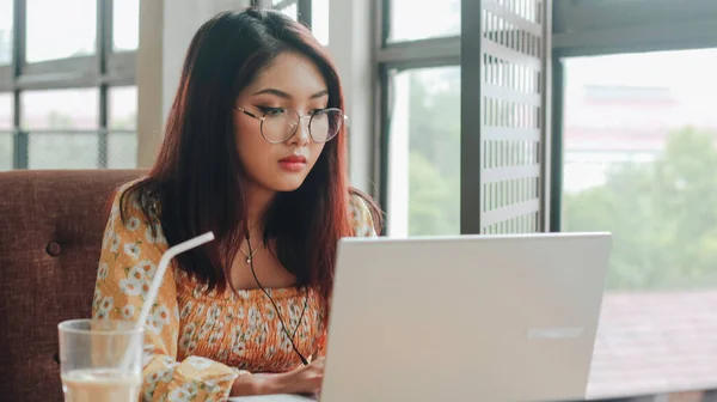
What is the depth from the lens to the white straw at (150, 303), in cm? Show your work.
Opposite edges: (211, 231), (121, 367)
Physical size across the line of sight ~ 17.0 cm
Apparent size = sqrt((211 - 121)**2 + (367 - 231)**2) = 163 px
Focal length ~ 1450 px
Distance = focal length * physical size / apparent size = 1450 * 17.0 / 163 = 151.2 cm
